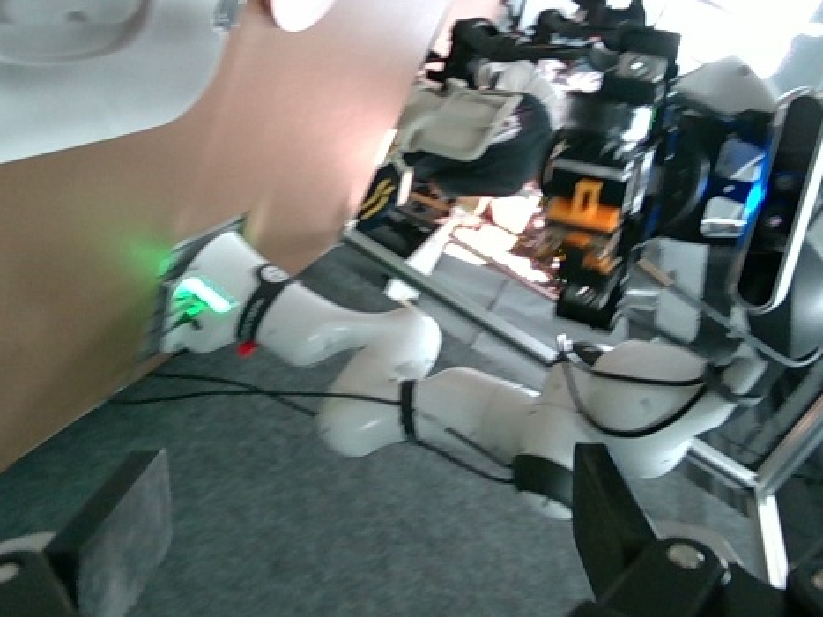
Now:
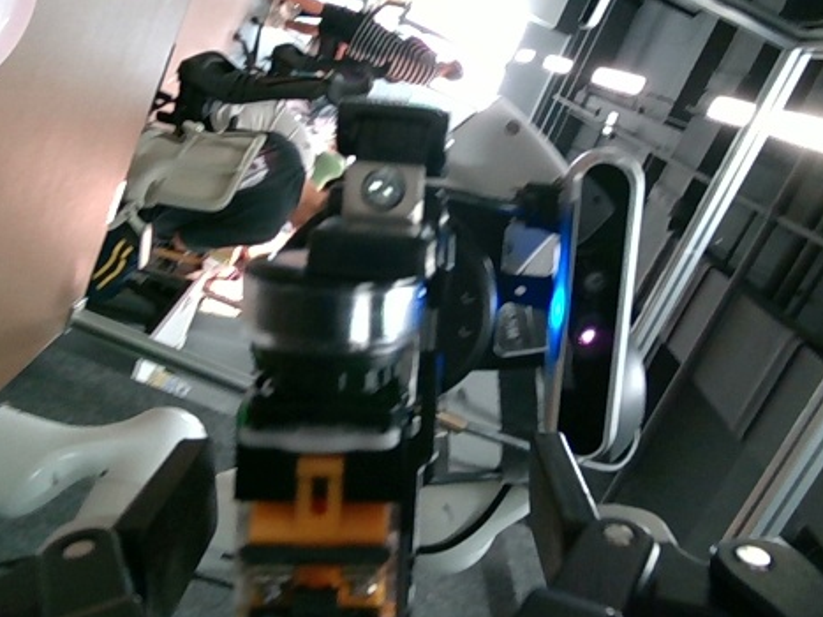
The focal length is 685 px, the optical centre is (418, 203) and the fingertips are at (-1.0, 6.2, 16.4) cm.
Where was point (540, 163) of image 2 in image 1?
[761, 98]
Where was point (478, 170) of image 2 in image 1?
[710, 98]
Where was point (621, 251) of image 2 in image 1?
[808, 162]
